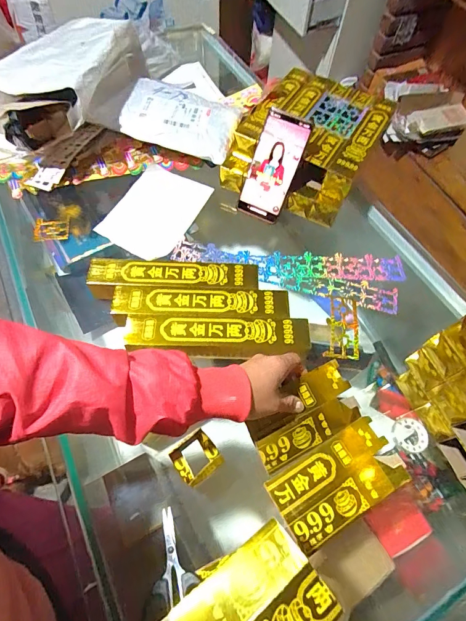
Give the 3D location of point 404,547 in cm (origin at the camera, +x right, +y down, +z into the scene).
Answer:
(24.9, 34.5, 50.2)

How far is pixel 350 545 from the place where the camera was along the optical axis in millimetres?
462

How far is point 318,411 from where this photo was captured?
0.42 meters

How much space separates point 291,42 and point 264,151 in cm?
109.6

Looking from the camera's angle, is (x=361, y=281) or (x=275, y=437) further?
(x=361, y=281)

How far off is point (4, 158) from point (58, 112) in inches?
5.49

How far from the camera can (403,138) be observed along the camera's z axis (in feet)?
3.96

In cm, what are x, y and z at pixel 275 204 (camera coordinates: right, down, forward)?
(6.9, -17.1, 55.6)

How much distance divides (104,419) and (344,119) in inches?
22.45

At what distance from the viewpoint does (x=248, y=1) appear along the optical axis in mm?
1397

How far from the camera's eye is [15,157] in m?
0.62

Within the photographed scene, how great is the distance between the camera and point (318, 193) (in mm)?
548

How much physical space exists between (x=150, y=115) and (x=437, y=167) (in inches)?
41.39

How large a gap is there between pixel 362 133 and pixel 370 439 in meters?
0.46

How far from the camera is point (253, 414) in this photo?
1.178 ft

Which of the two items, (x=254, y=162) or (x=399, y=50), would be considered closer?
(x=254, y=162)

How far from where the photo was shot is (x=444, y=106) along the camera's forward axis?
1.23 metres

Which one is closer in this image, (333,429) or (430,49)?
(333,429)

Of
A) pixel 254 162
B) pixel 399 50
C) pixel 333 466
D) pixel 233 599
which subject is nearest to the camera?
pixel 233 599

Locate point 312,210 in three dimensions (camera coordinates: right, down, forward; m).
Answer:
(0.129, -0.162, 0.559)

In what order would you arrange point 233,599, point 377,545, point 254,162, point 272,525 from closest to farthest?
point 233,599 → point 272,525 → point 377,545 → point 254,162

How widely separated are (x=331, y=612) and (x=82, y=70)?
722 millimetres

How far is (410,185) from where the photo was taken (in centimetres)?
122.9
